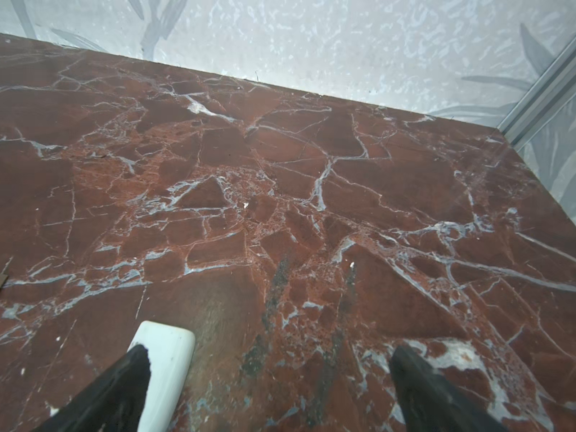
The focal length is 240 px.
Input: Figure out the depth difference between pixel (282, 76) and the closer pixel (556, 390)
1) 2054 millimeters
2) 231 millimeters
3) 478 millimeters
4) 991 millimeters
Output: 2)
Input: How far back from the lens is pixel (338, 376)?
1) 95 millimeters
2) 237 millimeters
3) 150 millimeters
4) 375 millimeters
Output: 3)
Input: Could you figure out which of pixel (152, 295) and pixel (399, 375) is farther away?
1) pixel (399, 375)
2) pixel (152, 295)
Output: 2)
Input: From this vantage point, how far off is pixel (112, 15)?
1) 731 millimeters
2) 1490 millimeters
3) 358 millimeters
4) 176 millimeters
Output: 3)
